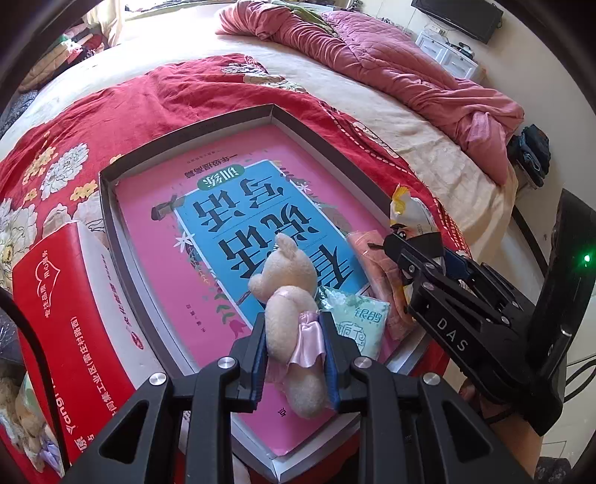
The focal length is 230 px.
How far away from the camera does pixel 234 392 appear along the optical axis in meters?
0.068

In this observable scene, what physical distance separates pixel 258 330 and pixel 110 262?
0.377 feet

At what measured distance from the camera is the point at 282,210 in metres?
0.206

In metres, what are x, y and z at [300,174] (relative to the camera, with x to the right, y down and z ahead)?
(0.004, -0.091, 0.231)

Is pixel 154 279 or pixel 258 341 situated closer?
pixel 258 341

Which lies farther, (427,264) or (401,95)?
(401,95)

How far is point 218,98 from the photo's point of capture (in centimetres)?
26.9

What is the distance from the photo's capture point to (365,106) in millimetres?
365

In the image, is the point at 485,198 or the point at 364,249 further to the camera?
the point at 485,198

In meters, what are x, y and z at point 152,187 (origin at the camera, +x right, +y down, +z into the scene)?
(-0.143, -0.073, 0.187)

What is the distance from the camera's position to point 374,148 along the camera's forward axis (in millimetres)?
270

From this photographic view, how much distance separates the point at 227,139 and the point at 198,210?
0.350 ft

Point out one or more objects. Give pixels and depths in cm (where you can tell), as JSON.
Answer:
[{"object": "shallow box", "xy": [194, 130], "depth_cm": 20.6}, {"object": "plush bear", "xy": [289, 298], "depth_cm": 11.5}, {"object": "red floral quilt", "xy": [123, 96]}]

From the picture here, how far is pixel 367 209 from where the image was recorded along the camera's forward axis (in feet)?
0.752

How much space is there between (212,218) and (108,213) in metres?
0.100

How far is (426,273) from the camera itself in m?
0.121

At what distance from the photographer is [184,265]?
0.546 feet

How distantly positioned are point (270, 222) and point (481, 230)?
0.326 meters
